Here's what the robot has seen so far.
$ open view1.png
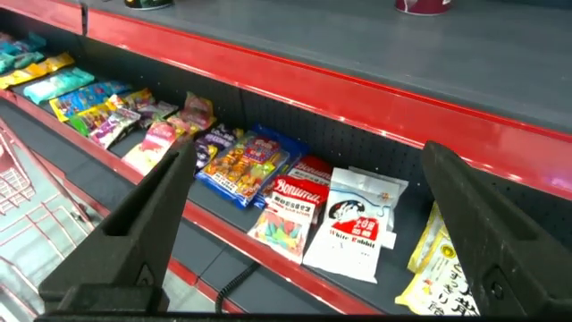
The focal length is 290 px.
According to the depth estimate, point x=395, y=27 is 13.8 in from the camera.
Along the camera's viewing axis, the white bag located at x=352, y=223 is 23.2 in out.
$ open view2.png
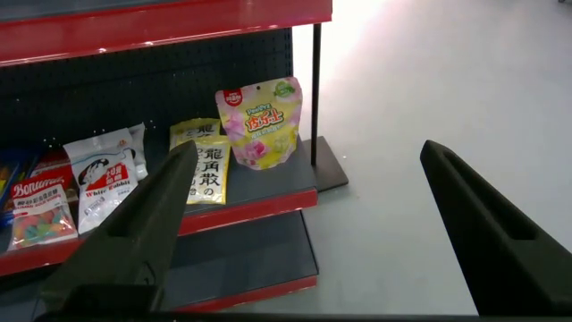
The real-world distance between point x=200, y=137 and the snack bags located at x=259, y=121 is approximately 8.2 in.
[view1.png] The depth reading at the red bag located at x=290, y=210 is 24.5 in.
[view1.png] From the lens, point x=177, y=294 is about 40.8 in away.
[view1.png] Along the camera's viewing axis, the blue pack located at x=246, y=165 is 28.4 in out.
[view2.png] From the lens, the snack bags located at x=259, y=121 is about 24.2 in away.
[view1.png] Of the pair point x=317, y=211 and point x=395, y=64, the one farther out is point x=317, y=211.
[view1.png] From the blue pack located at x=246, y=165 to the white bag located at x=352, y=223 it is 11.4 in.
